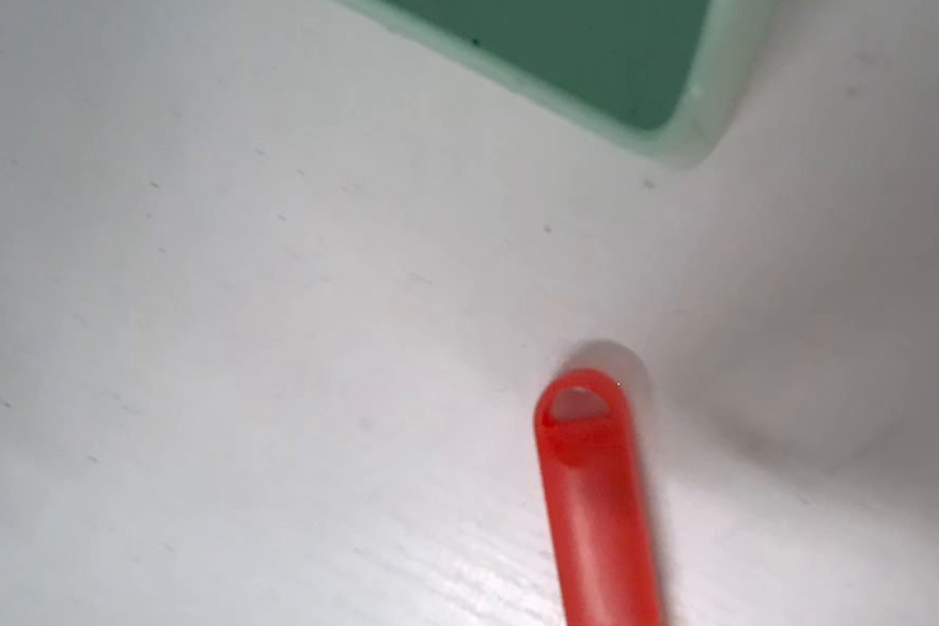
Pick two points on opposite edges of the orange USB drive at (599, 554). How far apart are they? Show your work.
Actual size ≈ 1.6 cm
Edge pixels: (557, 561), (650, 547)
Size in pixels = √((650 - 557)² + (561 - 547)²) = 94 px
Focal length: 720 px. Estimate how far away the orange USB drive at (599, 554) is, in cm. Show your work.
Distance = focal length · actual size / size in pixels = 720 · 1.6 / 94 = 12.3 cm
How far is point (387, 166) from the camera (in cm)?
13.1
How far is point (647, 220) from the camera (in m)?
0.122
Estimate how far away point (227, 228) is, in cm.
14.0
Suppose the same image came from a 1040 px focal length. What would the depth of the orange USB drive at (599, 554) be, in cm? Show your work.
Distance = focal length · actual size / size in pixels = 1040 · 1.6 / 94 = 17.7 cm
